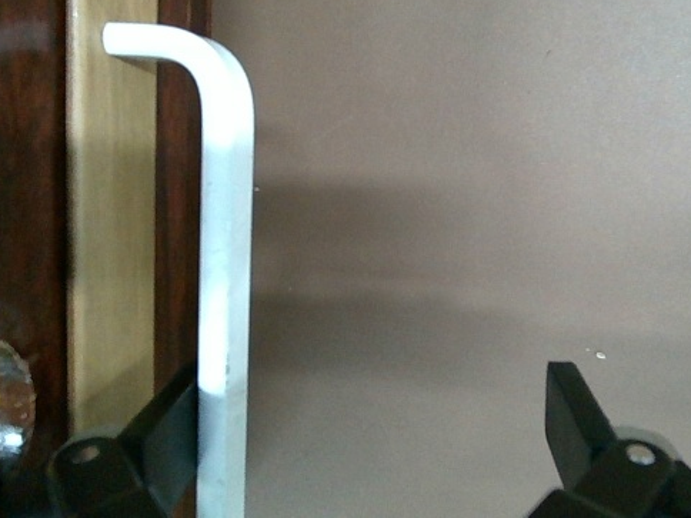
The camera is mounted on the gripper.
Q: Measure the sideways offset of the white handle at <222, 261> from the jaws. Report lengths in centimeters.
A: 3 cm left
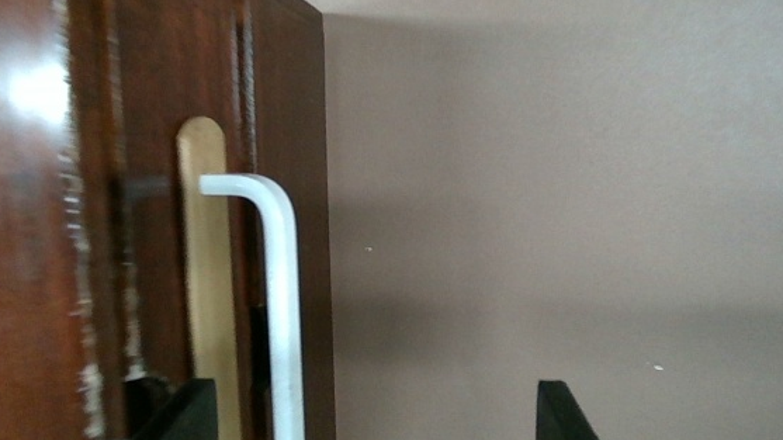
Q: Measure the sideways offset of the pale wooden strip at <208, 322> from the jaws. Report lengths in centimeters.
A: 6 cm left
